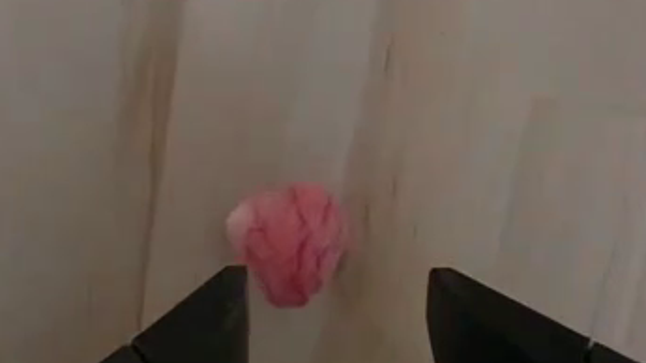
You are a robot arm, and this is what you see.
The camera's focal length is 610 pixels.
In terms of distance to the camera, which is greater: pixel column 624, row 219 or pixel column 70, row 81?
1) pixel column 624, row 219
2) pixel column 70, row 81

1) pixel column 624, row 219

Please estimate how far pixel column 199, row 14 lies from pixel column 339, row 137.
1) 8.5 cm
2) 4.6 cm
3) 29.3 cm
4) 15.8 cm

2) 4.6 cm

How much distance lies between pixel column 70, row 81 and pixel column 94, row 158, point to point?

1.9 cm

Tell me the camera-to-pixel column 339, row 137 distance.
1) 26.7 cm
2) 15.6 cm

2) 15.6 cm

